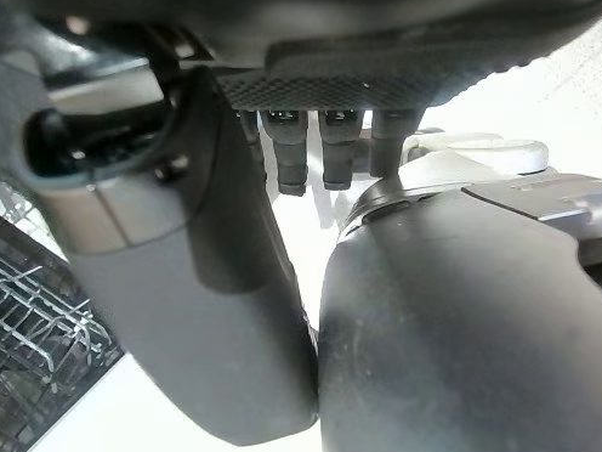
The distance between the lens and pixel [450, 312] is 6.0 cm.
The distance between the lens and pixel [577, 16] is 5.1 cm.
The distance between the lens and pixel [482, 193] is 10.0 cm.
The distance between the lens and pixel [362, 431] is 5.8 cm.
The distance between the lens and pixel [168, 389] is 6.9 cm.
